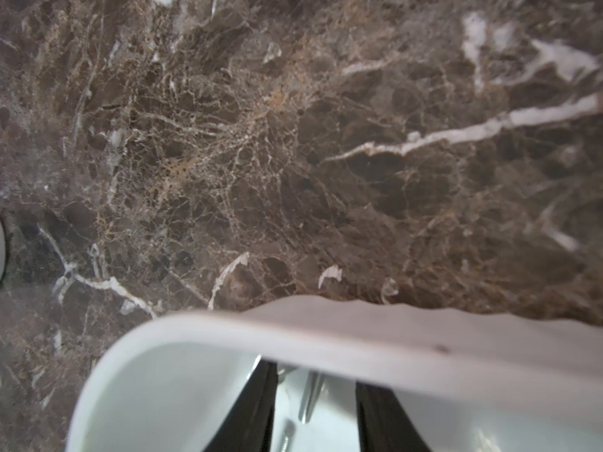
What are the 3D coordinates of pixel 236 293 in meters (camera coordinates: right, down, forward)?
(-0.032, 0.032, 0.129)

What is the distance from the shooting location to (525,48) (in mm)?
86

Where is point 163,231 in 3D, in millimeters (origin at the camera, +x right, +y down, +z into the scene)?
(-78, 3, 148)

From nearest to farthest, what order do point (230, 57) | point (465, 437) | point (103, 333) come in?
point (465, 437)
point (230, 57)
point (103, 333)

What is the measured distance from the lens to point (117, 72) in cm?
16.3

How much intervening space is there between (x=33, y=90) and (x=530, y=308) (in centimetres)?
32.4

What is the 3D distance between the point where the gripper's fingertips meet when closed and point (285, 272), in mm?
41

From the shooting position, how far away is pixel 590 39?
7.9 cm

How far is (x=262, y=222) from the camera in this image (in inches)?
4.88

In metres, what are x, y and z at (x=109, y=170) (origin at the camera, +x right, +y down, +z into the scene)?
(-0.121, -0.033, 0.165)

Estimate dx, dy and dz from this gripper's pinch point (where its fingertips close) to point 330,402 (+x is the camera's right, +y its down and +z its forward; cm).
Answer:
(0.8, 1.9, 1.3)

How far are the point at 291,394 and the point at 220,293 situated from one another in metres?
0.056

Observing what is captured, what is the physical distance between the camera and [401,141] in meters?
0.101

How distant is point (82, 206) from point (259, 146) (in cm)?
13.7

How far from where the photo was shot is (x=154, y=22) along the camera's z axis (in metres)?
0.152

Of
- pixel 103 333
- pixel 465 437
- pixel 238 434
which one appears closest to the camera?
pixel 238 434

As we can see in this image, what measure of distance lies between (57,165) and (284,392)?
210mm

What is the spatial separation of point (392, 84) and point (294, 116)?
4.4 centimetres

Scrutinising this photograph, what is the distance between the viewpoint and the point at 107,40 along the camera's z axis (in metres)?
0.168

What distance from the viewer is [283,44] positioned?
121 millimetres

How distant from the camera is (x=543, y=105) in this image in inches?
3.29

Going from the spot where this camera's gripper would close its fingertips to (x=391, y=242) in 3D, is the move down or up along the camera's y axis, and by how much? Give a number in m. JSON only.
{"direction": "up", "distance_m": 0.045}

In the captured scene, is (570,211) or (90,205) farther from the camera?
(90,205)

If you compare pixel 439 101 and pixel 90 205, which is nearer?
pixel 439 101

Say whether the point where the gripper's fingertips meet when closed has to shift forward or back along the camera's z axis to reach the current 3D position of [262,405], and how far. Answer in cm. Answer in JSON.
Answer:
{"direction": "back", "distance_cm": 2.2}

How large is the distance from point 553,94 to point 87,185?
244 mm
